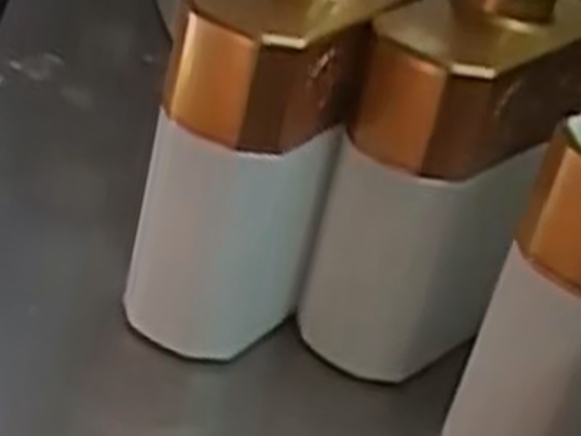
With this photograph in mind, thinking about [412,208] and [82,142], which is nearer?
[412,208]

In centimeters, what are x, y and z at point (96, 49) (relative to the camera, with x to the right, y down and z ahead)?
(-9.4, -8.2, 62.6)

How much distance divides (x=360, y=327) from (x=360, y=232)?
0.282 ft

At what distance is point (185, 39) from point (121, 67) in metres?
0.232

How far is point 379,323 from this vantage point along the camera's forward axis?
1.822 feet

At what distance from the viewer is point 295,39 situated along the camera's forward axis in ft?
1.243

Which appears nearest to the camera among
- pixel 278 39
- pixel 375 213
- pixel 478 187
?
pixel 278 39

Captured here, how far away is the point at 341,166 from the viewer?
17.37 inches

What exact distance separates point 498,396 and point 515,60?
0.113 metres

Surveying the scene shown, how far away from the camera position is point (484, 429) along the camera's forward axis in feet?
1.446

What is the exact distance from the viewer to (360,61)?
394 millimetres

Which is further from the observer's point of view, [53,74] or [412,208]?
[53,74]

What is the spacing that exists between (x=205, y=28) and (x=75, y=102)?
220mm

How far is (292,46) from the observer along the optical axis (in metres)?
0.381

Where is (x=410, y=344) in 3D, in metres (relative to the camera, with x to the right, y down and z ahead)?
(0.051, 0.053, 0.561)

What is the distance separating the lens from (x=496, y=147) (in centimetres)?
41.1

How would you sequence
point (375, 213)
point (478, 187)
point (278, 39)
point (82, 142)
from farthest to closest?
point (82, 142), point (375, 213), point (478, 187), point (278, 39)

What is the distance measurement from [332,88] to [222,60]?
1.41 inches

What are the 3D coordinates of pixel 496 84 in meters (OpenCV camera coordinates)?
(0.060, -0.039, 0.385)

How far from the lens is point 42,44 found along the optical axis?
0.609 metres

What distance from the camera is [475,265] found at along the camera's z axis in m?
0.481

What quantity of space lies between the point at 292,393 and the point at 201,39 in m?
0.139

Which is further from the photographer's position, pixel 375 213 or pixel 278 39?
pixel 375 213
